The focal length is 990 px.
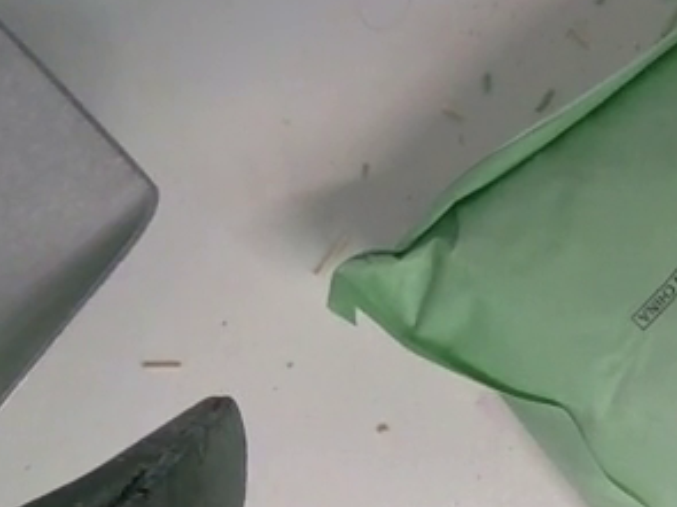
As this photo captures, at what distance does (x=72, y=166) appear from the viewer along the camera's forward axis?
22.1 centimetres

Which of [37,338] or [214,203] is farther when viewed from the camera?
[214,203]

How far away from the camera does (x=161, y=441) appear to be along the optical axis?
12.7cm

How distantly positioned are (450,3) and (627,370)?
0.11 meters

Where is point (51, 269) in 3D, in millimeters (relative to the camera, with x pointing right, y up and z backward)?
(-60, -4, -222)

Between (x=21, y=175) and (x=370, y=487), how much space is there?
0.12 meters

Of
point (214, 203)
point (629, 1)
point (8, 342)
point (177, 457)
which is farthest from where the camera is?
point (629, 1)

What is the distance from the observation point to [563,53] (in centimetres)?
28.0

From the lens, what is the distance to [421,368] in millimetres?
271

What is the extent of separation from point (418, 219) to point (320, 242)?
28 millimetres

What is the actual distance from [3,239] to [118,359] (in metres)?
0.05

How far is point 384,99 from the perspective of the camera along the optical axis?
268mm

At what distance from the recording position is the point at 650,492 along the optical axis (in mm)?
247

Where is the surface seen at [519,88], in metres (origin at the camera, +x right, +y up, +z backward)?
(0.052, 0.047, -0.277)

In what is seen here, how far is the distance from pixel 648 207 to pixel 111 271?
0.12 meters

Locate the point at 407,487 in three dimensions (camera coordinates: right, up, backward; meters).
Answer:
(0.020, -0.065, -0.271)

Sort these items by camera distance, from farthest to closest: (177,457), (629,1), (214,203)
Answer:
(629,1)
(214,203)
(177,457)

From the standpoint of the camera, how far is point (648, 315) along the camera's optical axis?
0.23 meters

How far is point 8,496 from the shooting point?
0.25 metres

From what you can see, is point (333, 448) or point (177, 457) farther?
point (333, 448)

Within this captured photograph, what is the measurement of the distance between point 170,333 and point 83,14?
7.9cm

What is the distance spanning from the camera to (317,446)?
26.5 cm

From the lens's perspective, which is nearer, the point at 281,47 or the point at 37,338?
the point at 37,338
